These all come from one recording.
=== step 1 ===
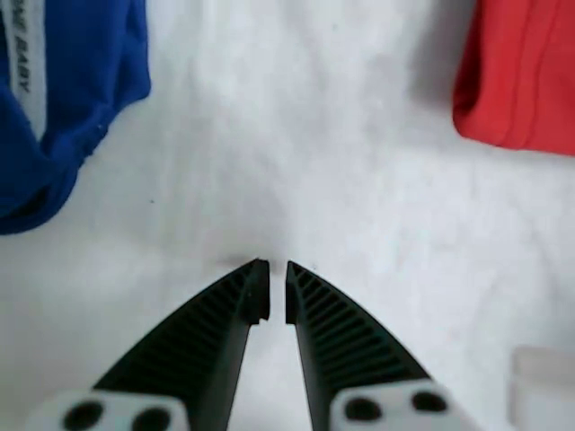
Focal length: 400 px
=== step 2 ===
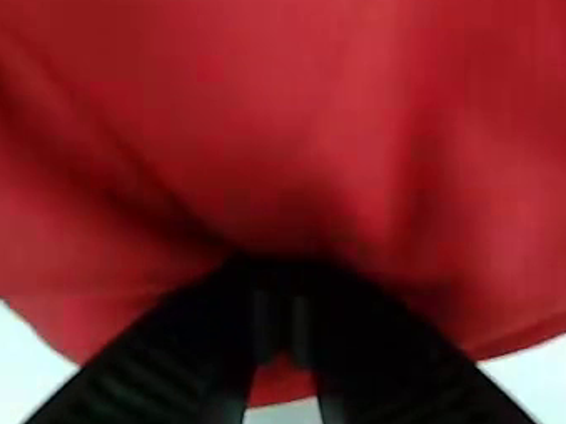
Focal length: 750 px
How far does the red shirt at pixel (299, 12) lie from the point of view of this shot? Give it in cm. about 10.4cm
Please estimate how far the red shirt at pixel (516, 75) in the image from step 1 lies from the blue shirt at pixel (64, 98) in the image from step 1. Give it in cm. about 10.9cm
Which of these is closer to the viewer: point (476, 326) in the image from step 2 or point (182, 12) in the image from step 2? point (182, 12) in the image from step 2
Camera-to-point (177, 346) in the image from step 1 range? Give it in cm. about 9.1cm
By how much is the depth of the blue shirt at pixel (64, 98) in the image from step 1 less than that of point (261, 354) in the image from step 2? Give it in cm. 2.4cm
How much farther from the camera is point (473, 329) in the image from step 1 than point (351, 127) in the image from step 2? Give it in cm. 2.1cm
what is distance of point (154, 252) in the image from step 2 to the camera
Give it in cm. about 12.7cm
